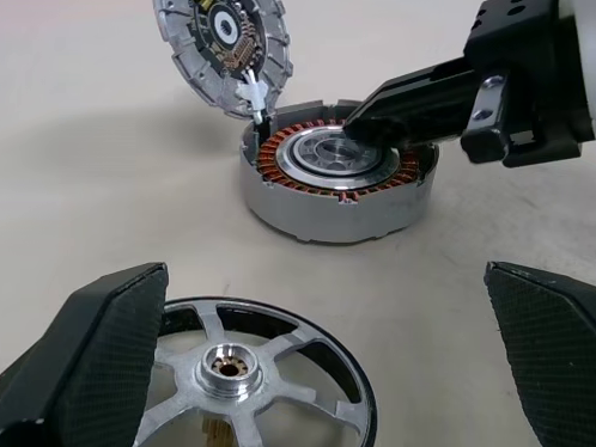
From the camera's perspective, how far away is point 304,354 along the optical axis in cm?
15.9

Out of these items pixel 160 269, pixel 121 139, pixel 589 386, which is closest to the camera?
pixel 589 386

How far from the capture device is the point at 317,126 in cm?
25.3

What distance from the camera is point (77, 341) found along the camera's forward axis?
6.5 cm

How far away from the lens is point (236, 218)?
0.227m

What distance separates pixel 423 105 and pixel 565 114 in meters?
0.057

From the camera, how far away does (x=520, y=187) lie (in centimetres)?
24.8

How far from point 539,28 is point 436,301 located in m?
0.102

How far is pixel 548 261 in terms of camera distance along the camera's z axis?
0.672ft

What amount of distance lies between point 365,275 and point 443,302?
3.3cm

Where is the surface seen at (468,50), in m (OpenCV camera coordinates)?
(0.062, -0.063, 0.175)

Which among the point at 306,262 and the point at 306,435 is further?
the point at 306,262

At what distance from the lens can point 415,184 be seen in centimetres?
20.8

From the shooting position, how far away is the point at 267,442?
0.460 feet

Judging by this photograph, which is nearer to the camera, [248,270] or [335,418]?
[335,418]

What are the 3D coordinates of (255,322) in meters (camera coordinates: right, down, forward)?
(-0.015, 0.034, 0.164)

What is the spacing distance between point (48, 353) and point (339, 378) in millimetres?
101
